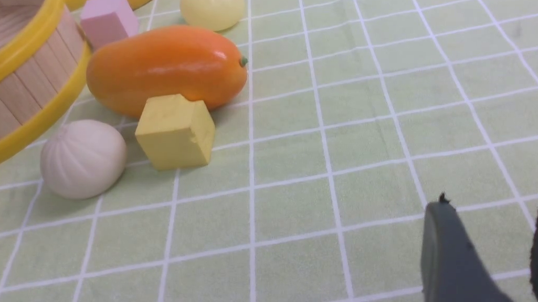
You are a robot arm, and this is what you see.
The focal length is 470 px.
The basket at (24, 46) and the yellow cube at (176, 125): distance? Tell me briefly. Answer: roughly 14.4 centimetres
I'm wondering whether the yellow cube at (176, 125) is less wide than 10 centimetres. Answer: yes
